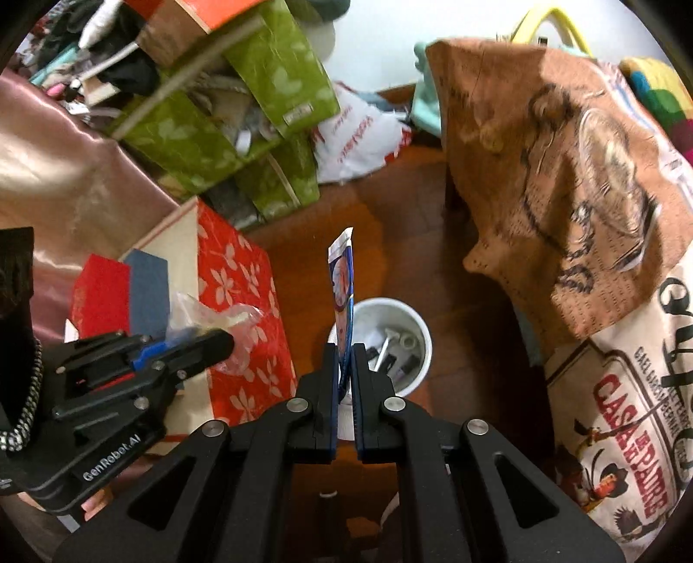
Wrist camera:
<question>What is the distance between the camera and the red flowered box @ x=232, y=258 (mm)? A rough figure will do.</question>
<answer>about 564mm</answer>
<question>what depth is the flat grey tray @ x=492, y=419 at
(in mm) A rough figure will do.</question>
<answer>I can't see the flat grey tray here.</answer>
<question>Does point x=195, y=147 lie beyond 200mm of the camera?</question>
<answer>yes</answer>
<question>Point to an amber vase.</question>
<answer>This image doesn't seem to have an amber vase in it.</answer>
